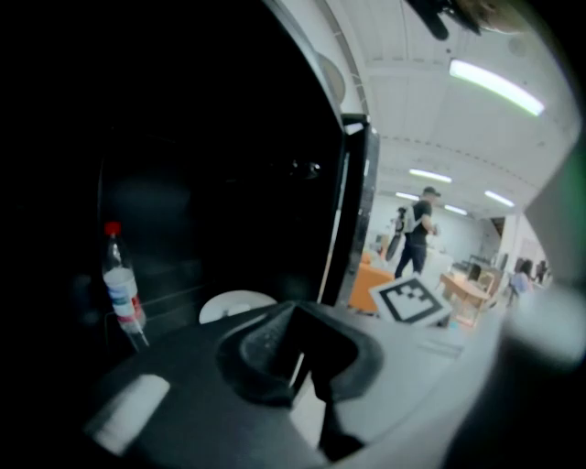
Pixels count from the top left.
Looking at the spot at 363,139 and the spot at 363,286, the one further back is the spot at 363,286.
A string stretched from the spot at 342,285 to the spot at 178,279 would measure 38.3 centimeters.
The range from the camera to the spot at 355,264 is 23.2 centimeters.
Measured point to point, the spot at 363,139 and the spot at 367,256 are 166.7 centimeters apart.
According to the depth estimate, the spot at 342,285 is 22.8 centimeters from the camera.
